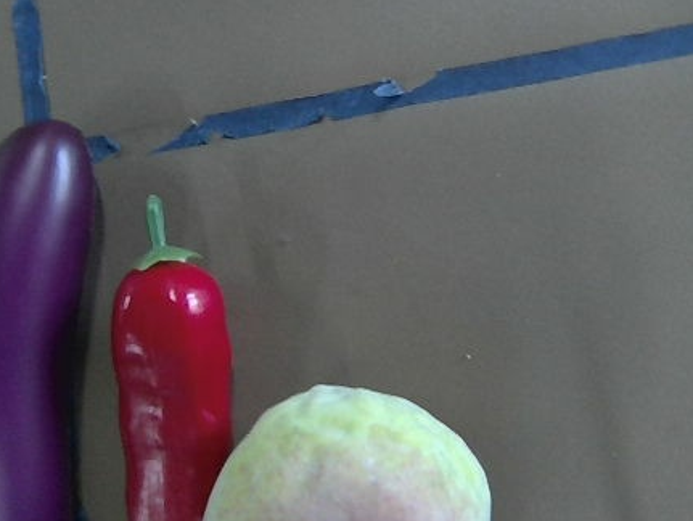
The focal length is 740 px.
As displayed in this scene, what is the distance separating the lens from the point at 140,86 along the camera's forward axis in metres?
0.255

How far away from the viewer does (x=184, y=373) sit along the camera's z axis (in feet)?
0.720

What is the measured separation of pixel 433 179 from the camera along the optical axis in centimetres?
24.0

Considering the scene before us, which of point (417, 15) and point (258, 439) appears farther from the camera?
point (417, 15)

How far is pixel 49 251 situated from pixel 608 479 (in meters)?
0.184

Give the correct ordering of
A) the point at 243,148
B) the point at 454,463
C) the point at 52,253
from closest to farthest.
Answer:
the point at 454,463
the point at 52,253
the point at 243,148

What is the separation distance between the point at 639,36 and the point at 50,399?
217mm

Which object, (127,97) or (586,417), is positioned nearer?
(586,417)

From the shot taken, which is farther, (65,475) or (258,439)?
(65,475)

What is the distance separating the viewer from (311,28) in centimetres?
24.8

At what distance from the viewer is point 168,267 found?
22.0 cm

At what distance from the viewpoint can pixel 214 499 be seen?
0.201 meters

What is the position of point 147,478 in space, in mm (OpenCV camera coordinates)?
(-59, 64, 225)

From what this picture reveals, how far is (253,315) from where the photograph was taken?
0.247 meters

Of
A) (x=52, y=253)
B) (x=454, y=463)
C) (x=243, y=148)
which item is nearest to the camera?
(x=454, y=463)

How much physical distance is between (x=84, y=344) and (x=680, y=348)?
19.3 cm

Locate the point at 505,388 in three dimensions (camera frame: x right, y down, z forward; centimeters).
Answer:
(5.0, 4.0, 23.5)

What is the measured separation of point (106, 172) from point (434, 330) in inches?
4.88

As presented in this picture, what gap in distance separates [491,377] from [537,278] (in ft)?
0.112

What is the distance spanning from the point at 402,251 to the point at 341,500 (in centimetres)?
8.7

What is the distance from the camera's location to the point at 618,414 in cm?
23.0

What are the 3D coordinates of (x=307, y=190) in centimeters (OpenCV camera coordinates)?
(-1.3, -2.3, 24.6)

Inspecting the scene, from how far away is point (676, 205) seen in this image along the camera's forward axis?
9.05 inches
